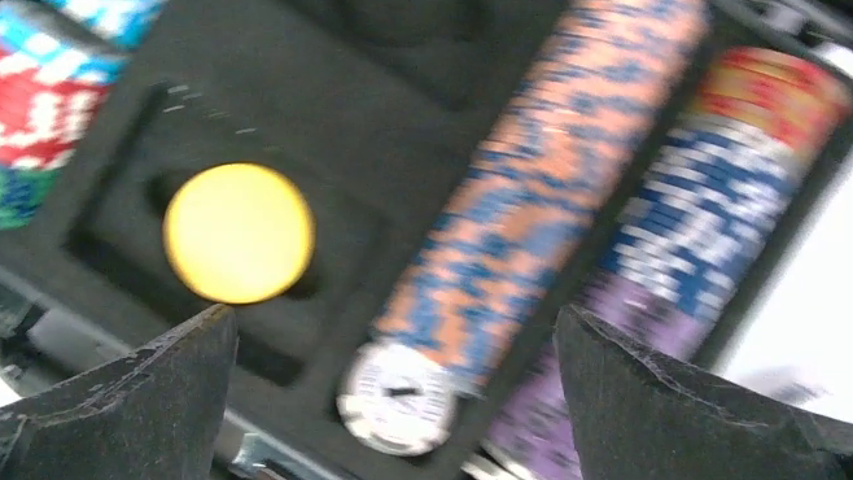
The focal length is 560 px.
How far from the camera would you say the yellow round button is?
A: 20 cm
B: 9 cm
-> A
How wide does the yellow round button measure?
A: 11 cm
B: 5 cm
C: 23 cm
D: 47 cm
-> B
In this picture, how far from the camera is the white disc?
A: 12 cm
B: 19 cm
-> B
